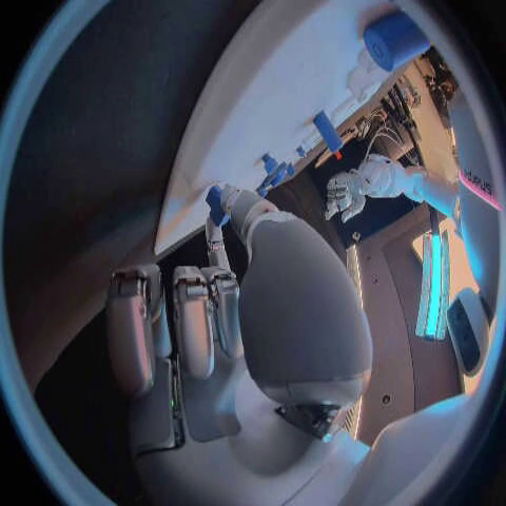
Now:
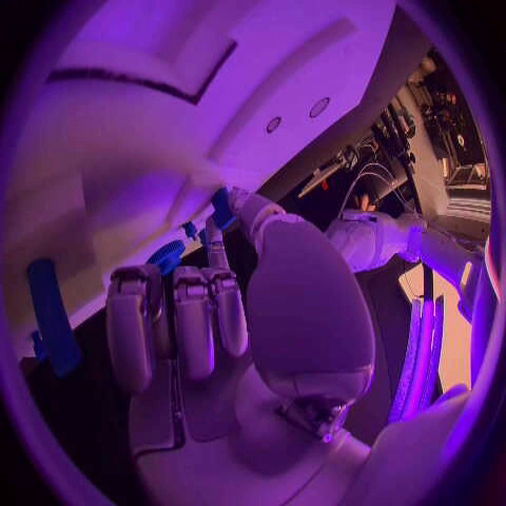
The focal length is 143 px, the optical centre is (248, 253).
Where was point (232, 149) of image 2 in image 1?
[338, 113]
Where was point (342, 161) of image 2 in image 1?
[354, 131]
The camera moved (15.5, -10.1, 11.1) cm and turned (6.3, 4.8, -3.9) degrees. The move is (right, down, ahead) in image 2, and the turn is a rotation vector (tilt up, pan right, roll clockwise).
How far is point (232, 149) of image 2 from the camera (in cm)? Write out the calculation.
Match in image 1: (338, 113)
Lens distortion: too large to triangulate
Depth ~ 8.4 cm
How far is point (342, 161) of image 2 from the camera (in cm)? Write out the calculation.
Match in image 1: (354, 131)
Lens distortion: too large to triangulate
Depth ~ 110.5 cm
